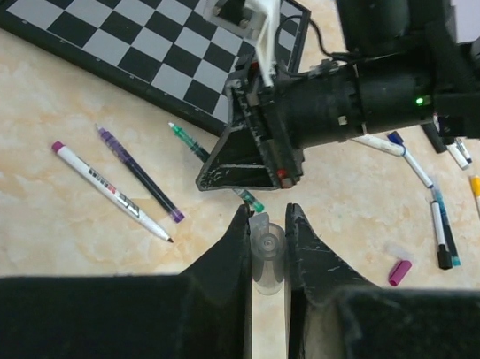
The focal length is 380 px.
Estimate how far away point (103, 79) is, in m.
0.387
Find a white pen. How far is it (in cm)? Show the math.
Pixel: (69, 157)
Edge pixels: (53, 143), (171, 243)
Apparent size = √((171 − 53)² + (243 − 143)²) = 155 px
Real size ≈ 13.4 cm
Distance = focal length × real size ÷ apparent size = 380 × 13.4 ÷ 155 = 32.9 cm
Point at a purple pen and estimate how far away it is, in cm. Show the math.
Pixel: (105, 135)
Edge pixels: (96, 124), (180, 220)
Apparent size = √((180 − 96)² + (220 − 124)²) = 128 px
Real size ≈ 12.4 cm
Distance = focal length × real size ÷ apparent size = 380 × 12.4 ÷ 128 = 36.8 cm
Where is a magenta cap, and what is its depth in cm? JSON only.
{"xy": [403, 264], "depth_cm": 47.0}
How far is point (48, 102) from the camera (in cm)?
35.4
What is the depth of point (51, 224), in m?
0.308
